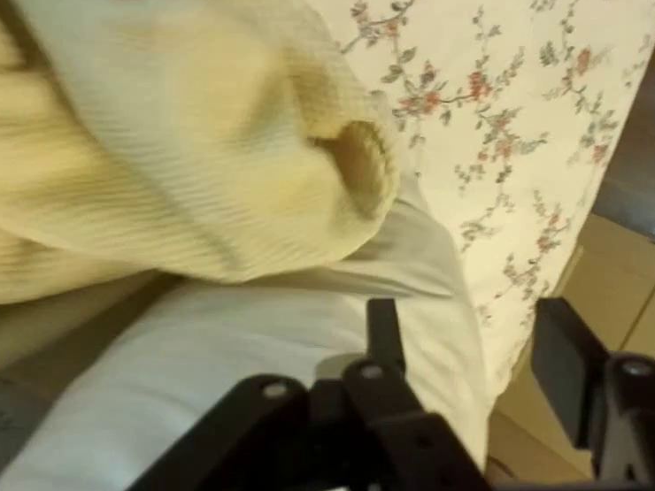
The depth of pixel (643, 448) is 9.2 cm.
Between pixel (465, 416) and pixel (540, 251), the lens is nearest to pixel (465, 416).
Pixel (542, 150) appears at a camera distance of 60.9 cm.
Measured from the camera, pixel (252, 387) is 11.9 cm away.
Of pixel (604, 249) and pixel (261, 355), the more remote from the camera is pixel (604, 249).
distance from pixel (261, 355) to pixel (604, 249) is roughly 179.3 cm
